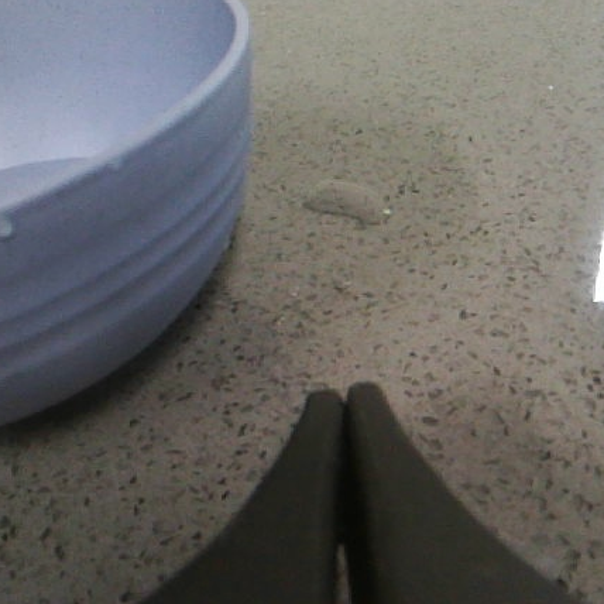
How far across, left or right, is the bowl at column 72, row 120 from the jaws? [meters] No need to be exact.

0.09 meters left.

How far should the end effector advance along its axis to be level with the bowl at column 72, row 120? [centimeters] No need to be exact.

14 centimeters.

